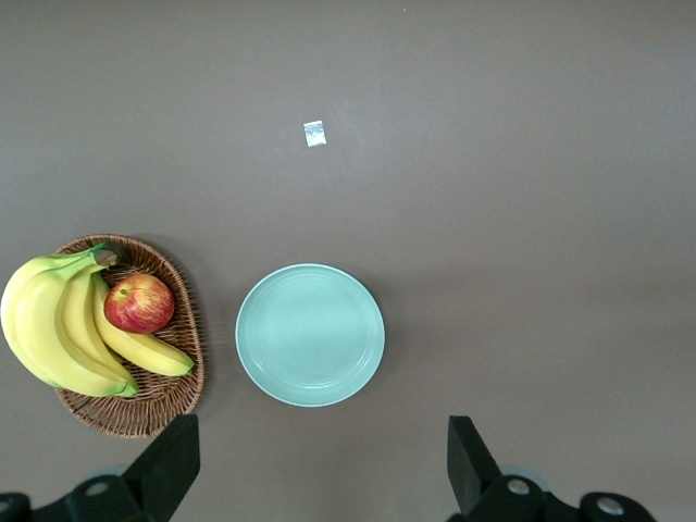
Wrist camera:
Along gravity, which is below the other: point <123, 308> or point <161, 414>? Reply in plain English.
Point <161, 414> is lower.

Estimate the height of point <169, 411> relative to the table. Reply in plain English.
It's 0.8 inches up.

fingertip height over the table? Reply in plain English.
The drop is 16.1 inches.

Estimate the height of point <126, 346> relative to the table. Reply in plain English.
It's 2.1 inches up.

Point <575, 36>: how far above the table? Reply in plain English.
Its height is 0.0 inches.

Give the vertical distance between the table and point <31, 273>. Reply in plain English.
It's 4.0 inches up.

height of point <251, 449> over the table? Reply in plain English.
Its height is 0.0 inches.

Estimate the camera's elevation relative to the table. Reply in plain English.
It's 22.1 inches up.

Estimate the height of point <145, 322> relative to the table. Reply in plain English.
It's 2.9 inches up.

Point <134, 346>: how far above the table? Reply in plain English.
Its height is 2.1 inches.

